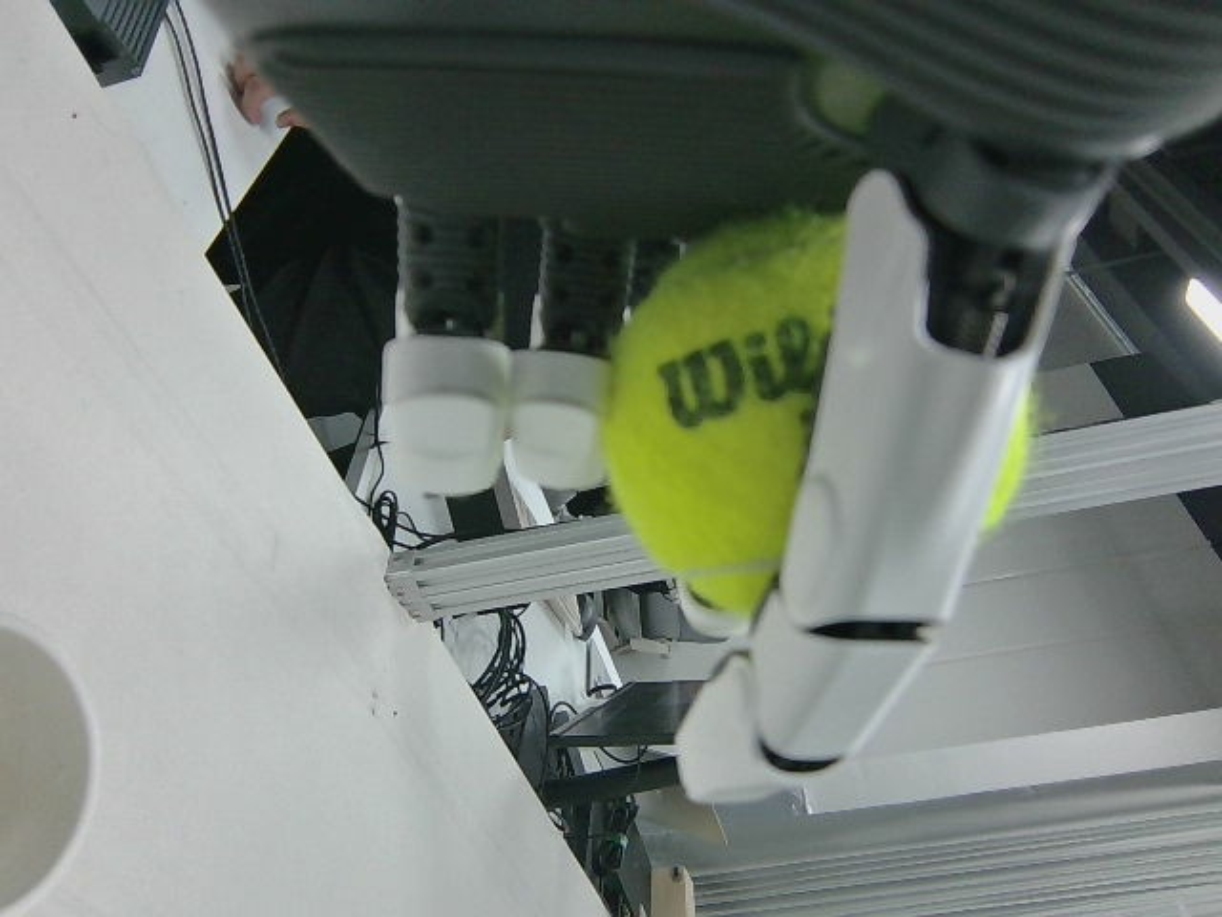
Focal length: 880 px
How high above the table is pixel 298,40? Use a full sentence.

Measured up from the table, pixel 298,40 is at 11.9 inches.

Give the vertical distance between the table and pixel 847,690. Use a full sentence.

Pixel 847,690 is 13.4 inches above the table.

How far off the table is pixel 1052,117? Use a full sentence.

Pixel 1052,117 is 14.1 inches above the table.

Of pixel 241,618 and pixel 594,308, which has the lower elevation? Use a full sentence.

The one that's lower is pixel 241,618.

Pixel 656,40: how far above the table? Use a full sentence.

Measured up from the table, pixel 656,40 is at 13.1 inches.

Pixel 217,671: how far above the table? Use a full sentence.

Measured up from the table, pixel 217,671 is at 0.0 inches.

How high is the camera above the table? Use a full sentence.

The camera is 13.2 inches above the table.

